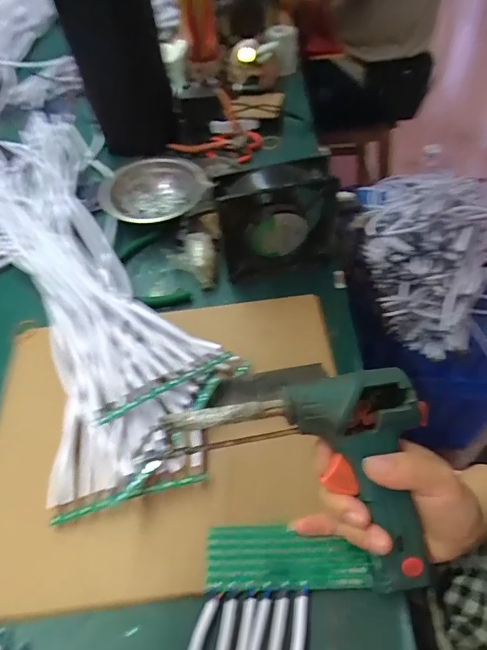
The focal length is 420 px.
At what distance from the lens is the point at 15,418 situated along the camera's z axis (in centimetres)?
38.5

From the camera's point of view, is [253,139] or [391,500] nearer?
[391,500]

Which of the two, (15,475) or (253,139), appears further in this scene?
(253,139)

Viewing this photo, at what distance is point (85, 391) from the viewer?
0.372m

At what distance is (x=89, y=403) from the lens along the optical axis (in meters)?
0.363

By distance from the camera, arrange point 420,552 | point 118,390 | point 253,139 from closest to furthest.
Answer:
point 420,552, point 118,390, point 253,139

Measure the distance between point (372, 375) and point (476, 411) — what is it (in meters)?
0.869

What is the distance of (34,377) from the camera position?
404 mm

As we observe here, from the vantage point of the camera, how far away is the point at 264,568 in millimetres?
305

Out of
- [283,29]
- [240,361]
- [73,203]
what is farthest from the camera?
[283,29]

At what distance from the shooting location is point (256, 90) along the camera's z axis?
76.2 centimetres

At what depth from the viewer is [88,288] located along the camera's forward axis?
1.389ft

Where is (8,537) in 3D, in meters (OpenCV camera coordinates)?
(-0.186, 0.168, 0.331)

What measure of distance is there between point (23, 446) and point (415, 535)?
0.322 metres

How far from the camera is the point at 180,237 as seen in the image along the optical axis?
0.517m

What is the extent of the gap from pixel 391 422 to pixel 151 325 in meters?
0.220

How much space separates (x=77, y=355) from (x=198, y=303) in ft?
0.470

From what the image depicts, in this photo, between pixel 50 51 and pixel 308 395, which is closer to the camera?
pixel 308 395

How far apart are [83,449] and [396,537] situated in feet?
0.805

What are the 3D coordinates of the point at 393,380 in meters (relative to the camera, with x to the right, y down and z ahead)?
(0.100, 0.037, 0.279)

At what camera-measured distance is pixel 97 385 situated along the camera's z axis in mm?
367

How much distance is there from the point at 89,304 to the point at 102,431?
131mm

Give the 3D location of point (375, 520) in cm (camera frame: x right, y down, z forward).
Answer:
(8.6, 12.8, 27.4)
